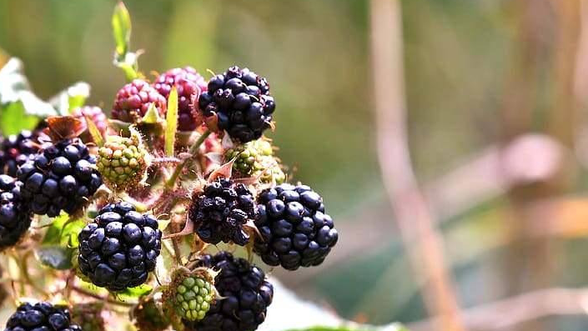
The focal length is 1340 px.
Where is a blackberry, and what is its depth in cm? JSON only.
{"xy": [59, 171], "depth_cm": 27.9}
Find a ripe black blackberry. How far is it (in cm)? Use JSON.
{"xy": [233, 300], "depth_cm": 28.2}
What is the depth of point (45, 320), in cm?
28.1
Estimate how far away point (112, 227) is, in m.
0.269
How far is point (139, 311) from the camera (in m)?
0.292
